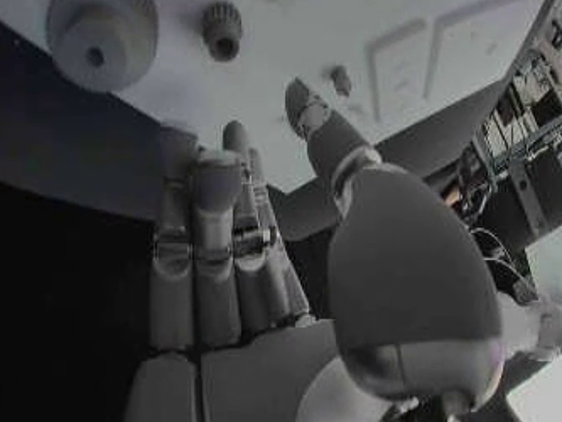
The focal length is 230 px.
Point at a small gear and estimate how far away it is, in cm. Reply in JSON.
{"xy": [223, 29], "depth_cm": 9.6}
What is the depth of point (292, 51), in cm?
14.4
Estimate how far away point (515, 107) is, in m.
0.84
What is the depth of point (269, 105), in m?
0.18
